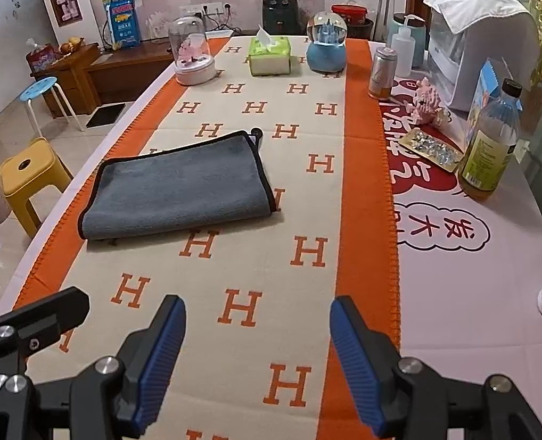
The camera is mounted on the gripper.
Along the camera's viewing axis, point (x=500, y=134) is 14.7 inches out.
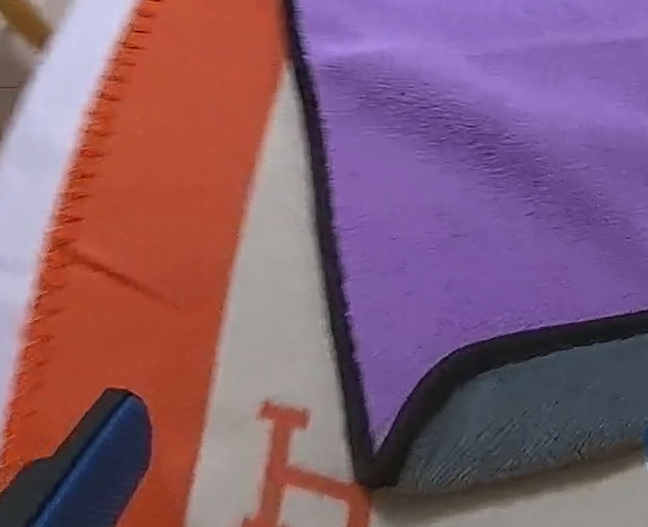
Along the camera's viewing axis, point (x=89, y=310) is 8.4 inches out.
